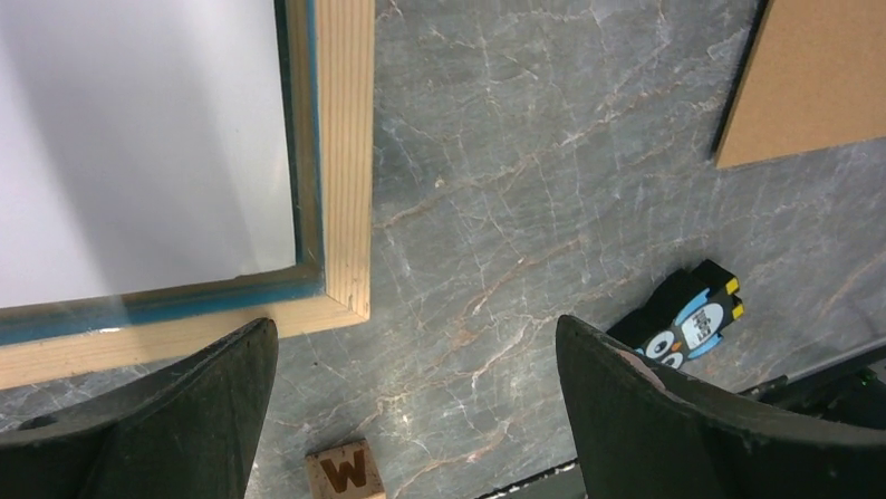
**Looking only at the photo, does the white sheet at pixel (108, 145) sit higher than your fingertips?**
yes

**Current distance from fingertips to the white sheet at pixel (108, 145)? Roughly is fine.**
~10 centimetres

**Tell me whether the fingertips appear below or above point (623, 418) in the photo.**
above

